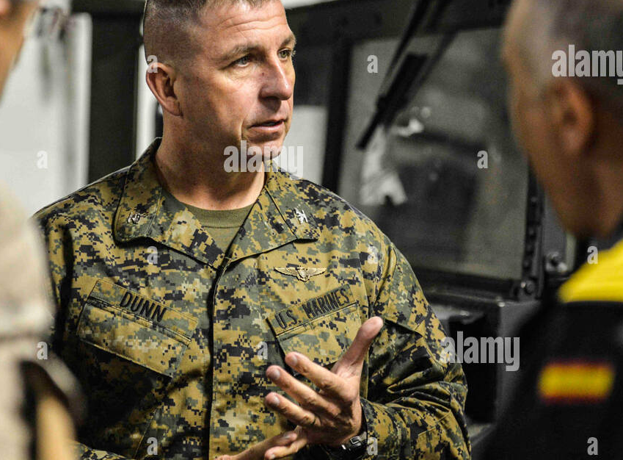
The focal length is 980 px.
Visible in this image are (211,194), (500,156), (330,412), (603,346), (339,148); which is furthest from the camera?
(339,148)

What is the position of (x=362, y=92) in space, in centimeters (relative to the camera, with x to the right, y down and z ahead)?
(15, -41, 294)

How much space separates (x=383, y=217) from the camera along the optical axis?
287cm

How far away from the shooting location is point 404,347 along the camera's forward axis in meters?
1.73

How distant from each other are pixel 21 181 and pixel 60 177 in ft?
0.65

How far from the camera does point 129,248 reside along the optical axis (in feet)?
5.50

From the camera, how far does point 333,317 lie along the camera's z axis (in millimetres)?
1706

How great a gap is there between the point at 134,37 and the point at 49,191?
6.05ft

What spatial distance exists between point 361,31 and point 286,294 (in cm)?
142

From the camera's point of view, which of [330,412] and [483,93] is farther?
[483,93]

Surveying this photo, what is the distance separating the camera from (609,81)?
2.79ft

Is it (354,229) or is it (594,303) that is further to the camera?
(354,229)

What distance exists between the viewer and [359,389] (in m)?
1.54

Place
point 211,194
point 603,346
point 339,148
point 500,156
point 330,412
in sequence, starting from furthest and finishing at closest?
point 339,148, point 500,156, point 211,194, point 330,412, point 603,346

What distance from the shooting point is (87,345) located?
158cm

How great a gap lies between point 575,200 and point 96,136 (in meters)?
2.78

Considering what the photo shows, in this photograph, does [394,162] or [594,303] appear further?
[394,162]

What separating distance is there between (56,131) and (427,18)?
2.87 meters

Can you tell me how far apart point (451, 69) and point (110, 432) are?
4.77 ft

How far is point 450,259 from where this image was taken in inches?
103

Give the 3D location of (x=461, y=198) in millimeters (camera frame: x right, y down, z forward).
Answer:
(396, -83, 2609)

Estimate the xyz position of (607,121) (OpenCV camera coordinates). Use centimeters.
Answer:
(26, -9, 86)

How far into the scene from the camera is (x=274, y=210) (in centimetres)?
177
